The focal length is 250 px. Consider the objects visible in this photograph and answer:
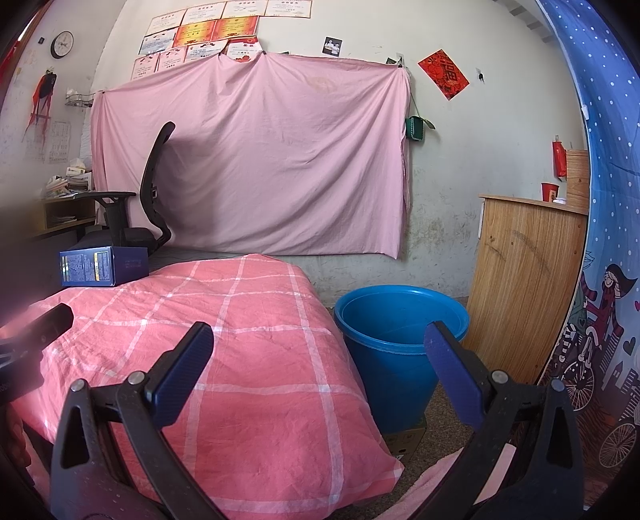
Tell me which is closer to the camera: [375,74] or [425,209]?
[375,74]

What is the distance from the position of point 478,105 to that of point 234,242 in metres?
1.857

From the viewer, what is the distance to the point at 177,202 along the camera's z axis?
3.690 feet

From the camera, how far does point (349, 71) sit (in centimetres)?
106.9

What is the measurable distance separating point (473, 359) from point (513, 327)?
69.0 centimetres

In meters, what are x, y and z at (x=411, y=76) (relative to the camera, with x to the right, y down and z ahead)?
(0.589, -1.098, 1.130)

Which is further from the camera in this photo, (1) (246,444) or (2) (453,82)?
(2) (453,82)

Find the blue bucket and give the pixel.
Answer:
(395, 340)

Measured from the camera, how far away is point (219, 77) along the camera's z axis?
992 mm

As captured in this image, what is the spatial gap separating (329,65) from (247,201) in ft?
2.913

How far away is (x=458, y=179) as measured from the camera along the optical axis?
1.324 m

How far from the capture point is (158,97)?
3.108ft

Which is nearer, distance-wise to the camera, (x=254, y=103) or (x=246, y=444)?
(x=246, y=444)

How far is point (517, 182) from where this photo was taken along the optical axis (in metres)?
1.380

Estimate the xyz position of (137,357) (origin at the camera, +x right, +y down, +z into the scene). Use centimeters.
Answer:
(-18.7, 10.7, 19.0)

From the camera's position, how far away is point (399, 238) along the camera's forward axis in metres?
1.242

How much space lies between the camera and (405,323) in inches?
21.40

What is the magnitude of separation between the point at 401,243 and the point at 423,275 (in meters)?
0.351
